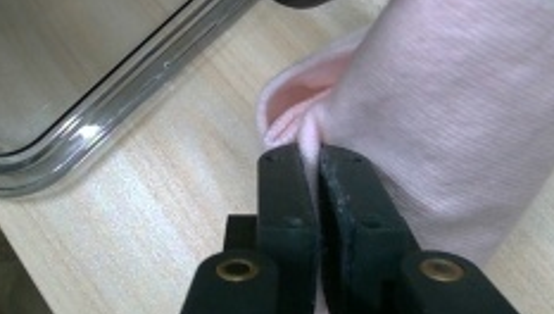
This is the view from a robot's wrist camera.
When you look at this photo, can you tell me which of the two, the point at (x=315, y=63) or the point at (x=193, y=184), is positioned farther away from the camera that took it?
=> the point at (x=193, y=184)
How far is the point at (x=36, y=170) from where the picture was taken?
=> 145 millimetres
Determine whether the point at (x=98, y=84) is positioned at a distance of less than 250 millimetres from the camera. Answer yes or no.
=> yes
what is distance of the point at (x=162, y=293) to the camera
=> 136 millimetres
What's the 3D distance the point at (x=372, y=296) to the point at (x=98, y=84)?
=> 105 millimetres
Work out how far the point at (x=372, y=296) is from the camera's viewpoint.
=> 75 millimetres
how far between the point at (x=419, y=196) and the point at (x=162, y=293)
=> 77 millimetres
